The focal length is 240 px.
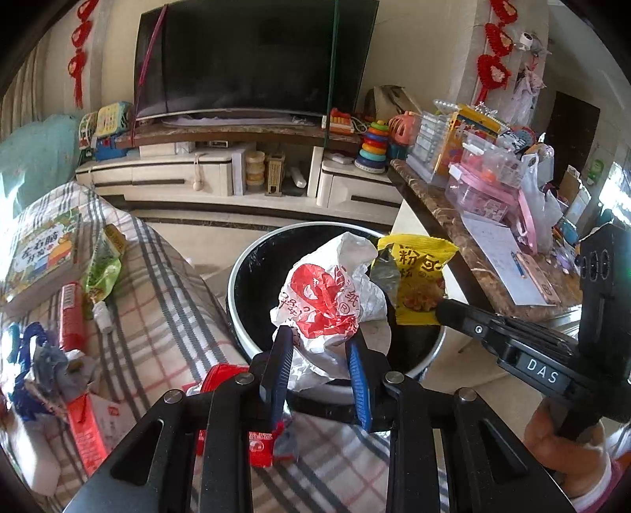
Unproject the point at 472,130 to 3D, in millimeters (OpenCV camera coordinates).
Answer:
(441, -403, 518)

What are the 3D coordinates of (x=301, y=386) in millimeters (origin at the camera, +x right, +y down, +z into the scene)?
(-10, 62, 122)

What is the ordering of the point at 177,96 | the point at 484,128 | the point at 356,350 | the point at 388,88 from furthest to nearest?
the point at 388,88 → the point at 177,96 → the point at 484,128 → the point at 356,350

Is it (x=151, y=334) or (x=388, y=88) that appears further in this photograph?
(x=388, y=88)

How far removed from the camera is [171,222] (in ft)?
3.500

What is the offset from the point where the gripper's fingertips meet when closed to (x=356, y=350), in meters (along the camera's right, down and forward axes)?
(0.016, -0.002, -0.034)

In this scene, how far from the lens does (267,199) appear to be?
1.128 meters

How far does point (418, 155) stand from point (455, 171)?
0.715 ft

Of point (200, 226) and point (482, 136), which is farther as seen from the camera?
point (200, 226)

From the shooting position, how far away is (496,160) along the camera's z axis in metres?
0.448

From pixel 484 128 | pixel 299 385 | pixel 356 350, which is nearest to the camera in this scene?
pixel 356 350

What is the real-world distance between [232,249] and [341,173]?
59.6 centimetres

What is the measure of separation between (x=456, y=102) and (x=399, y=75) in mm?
372

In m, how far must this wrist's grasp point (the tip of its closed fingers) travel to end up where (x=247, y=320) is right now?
0.087

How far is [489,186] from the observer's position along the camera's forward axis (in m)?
0.486

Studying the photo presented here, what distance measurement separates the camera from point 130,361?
15.5 centimetres

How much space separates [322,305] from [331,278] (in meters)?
0.014

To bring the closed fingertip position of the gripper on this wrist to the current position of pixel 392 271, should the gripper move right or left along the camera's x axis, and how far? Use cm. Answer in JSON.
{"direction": "right", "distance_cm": 4.7}

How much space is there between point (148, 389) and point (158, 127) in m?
1.320

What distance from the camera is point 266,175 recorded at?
1.134 metres

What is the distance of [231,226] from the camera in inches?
44.06

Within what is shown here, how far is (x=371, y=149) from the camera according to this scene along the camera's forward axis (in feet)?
3.281

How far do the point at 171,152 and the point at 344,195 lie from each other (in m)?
0.860

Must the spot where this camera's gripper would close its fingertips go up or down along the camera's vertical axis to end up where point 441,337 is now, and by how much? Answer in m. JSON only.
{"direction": "down", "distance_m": 0.025}

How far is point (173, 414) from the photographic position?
5.5cm

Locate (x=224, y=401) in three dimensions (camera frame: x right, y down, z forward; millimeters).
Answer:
(-29, 40, 63)

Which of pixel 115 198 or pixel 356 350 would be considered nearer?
pixel 356 350
